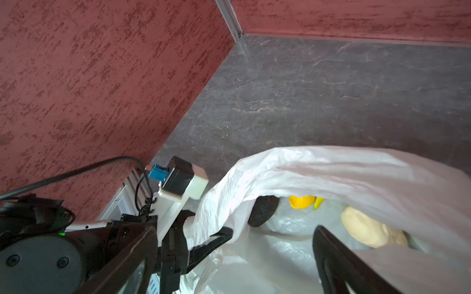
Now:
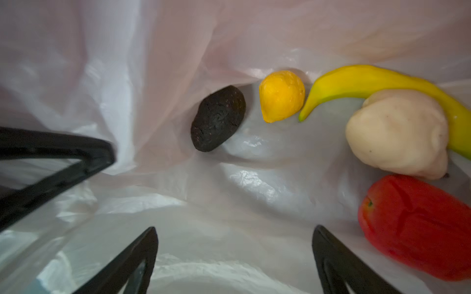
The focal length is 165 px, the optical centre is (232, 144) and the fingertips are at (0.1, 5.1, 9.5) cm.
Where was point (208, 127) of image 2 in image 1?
[258, 212]
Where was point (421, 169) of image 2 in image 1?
[382, 245]
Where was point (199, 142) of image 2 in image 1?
[251, 221]
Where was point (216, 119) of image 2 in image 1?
[262, 207]
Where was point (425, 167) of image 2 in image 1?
[383, 244]
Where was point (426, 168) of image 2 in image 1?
[386, 246]
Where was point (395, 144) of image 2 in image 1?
[365, 231]
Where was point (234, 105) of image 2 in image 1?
[272, 199]
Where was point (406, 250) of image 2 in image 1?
out of view
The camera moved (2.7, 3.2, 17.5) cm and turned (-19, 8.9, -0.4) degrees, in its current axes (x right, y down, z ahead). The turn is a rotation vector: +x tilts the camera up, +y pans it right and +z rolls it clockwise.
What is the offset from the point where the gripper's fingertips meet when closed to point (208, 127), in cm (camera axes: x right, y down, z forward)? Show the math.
In image 1: (258, 212)
Lens distortion: small, but non-square pixels can throw off triangulation
Depth by eye ≈ 20.6 cm
Right of the camera = (x - centre x) × depth / focal length = (208 - 232) × 20.6 / 165 = -3.0 cm
Down from the camera = (y - centre y) × depth / focal length = (127 - 144) × 20.6 / 165 = -2.1 cm
From the fingertips = (right, down, depth) - fingertips = (-3.0, -2.1, 20.6) - (0.1, 5.1, 9.5) = (-3.1, -7.2, 11.1) cm
Between the fingers? no
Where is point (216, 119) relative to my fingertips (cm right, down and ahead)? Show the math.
In image 1: (262, 207)
Lens distortion: small, but non-square pixels can throw off triangulation
Depth by eye ≈ 20.4 cm
Right of the camera ≈ -2.0 cm
Down from the camera ≈ -2.9 cm
From the fingertips = (right, down, depth) - fingertips = (-2.0, -2.9, 20.4) - (0.1, 5.1, 9.5) = (-2.1, -8.0, 10.9) cm
Between the fingers? no
